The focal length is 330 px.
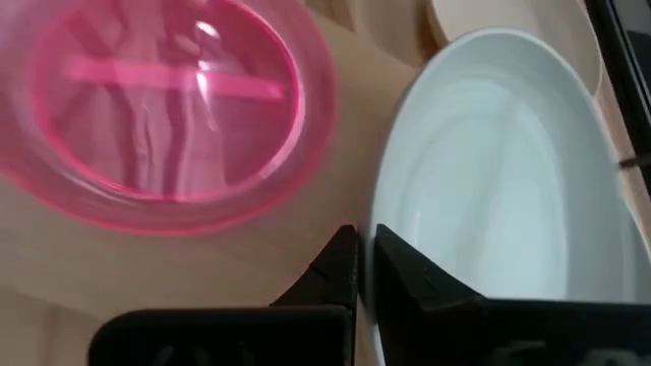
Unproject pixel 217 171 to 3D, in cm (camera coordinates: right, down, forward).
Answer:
(-5.5, -0.6, 16.0)

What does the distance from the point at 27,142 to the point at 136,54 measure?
61 millimetres

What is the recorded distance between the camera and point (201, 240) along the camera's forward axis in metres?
0.152

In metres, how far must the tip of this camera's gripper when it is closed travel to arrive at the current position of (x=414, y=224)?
0.039

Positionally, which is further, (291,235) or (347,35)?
(347,35)

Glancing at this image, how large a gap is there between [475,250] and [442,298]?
112mm

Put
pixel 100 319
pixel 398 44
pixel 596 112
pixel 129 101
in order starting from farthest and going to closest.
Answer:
1. pixel 398 44
2. pixel 596 112
3. pixel 129 101
4. pixel 100 319

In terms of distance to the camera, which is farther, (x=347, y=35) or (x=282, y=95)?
(x=347, y=35)

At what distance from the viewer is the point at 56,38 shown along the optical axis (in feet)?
0.489

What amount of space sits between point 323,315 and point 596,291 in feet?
0.685

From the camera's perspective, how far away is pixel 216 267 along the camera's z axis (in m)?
0.150

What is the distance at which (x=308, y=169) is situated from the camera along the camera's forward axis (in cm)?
17.7

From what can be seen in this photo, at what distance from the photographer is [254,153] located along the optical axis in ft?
0.554

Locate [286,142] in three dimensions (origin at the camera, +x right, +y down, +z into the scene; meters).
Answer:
(-0.024, -0.022, 0.176)

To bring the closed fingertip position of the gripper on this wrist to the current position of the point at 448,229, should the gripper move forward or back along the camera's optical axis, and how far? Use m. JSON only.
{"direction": "forward", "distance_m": 0.043}

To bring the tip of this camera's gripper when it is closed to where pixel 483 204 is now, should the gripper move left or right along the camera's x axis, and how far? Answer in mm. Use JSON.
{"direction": "right", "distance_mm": 66}

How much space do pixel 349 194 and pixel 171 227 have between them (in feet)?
0.294

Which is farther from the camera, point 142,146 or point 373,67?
point 373,67

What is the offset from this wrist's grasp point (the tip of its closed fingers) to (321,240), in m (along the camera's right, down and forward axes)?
(-0.015, 0.011, 0.060)

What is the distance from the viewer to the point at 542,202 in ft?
0.606

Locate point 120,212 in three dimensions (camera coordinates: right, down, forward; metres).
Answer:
(-0.092, 0.013, 0.142)

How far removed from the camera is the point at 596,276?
18.2 cm

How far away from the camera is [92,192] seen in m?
0.140

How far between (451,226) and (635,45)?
1.444 ft

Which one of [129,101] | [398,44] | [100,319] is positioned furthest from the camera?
[398,44]

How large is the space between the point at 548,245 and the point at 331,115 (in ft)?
0.472

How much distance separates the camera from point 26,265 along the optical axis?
129mm
